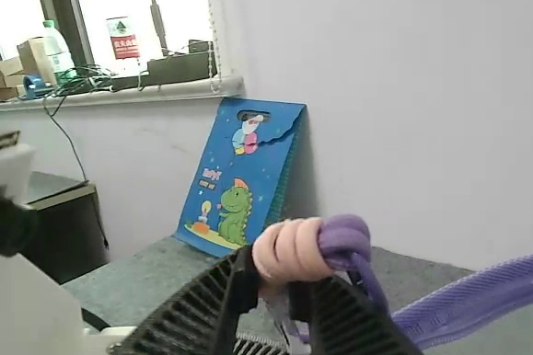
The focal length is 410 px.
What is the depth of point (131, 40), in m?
1.127
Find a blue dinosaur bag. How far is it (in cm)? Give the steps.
Position in the image: (243, 175)
Endpoints: (216, 257), (268, 101)
Apparent span = sqrt((268 - 216)^2 + (257 - 101)^2) = 164 px
True span: about 26.2 cm
Depth = focal length * true span / apparent span = 410 * 26.2 / 164 = 65.5 cm
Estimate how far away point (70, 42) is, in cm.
140.7
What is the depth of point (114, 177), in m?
1.048
